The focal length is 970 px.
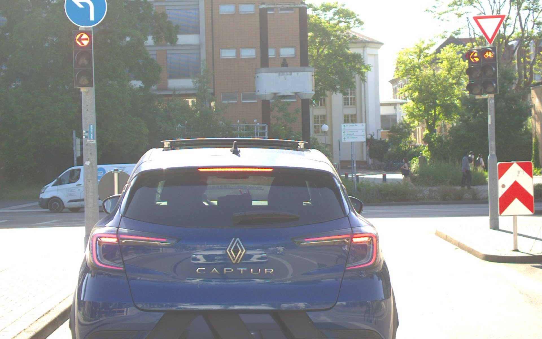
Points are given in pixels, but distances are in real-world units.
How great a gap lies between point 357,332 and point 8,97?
47341 mm

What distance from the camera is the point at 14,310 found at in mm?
8723

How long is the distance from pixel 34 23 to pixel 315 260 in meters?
47.2

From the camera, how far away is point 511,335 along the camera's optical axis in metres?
8.24

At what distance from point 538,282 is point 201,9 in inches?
2760

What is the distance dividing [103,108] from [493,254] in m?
40.9

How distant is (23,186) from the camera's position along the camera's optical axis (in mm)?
53930

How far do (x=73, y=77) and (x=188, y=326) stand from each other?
162ft

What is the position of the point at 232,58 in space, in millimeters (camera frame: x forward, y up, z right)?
(79432, 8727, -3027)

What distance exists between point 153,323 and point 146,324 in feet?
0.12

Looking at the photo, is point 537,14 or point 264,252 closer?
point 264,252

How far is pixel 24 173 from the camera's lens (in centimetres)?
6374

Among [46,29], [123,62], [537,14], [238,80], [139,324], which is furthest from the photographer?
[238,80]

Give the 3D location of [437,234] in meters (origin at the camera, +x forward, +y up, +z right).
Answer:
(17.77, -1.25, 3.08)

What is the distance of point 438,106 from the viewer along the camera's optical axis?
76247 millimetres

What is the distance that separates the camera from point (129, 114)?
181 ft

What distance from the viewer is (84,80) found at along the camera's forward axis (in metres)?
52.9

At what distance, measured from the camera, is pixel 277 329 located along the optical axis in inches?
193

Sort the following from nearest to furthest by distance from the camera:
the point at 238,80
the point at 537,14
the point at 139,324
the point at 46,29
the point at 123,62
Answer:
1. the point at 139,324
2. the point at 46,29
3. the point at 123,62
4. the point at 537,14
5. the point at 238,80

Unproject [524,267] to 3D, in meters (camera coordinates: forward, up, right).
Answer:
(13.18, -1.37, 3.48)

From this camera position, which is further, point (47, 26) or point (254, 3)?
point (254, 3)

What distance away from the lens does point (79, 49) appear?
51.7m

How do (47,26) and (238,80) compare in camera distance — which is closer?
(47,26)
